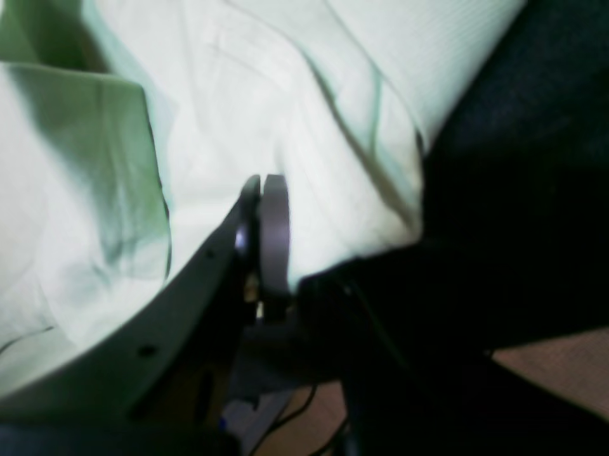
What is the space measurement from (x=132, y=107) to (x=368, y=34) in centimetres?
10.4

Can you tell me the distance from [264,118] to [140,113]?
0.221 ft

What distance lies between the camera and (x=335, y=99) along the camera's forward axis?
96mm

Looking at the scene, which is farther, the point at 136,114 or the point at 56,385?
the point at 136,114

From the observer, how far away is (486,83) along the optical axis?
0.094 meters

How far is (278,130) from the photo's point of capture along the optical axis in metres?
0.109

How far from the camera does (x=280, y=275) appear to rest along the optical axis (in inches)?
3.61

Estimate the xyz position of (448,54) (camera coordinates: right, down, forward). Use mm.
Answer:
(35, -43, 88)

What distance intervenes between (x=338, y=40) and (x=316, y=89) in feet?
0.048

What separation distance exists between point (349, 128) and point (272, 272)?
44 mm

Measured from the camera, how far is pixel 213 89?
4.77 inches

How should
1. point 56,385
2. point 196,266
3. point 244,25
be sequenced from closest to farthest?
point 56,385 < point 196,266 < point 244,25

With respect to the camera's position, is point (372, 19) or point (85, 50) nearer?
point (372, 19)

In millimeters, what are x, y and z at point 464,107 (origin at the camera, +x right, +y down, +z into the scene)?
(42, -32, 95)

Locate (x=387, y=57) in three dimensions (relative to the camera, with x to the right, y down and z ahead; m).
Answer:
(0.021, -0.044, 0.090)

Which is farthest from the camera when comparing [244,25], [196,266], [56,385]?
[244,25]

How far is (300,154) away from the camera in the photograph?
3.93 inches

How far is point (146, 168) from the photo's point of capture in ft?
0.491

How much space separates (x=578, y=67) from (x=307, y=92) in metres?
0.065

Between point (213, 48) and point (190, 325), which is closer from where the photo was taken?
point (190, 325)

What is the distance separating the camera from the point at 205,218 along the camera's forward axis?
139mm

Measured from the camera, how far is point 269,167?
0.113 meters

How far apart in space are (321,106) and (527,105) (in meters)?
0.053
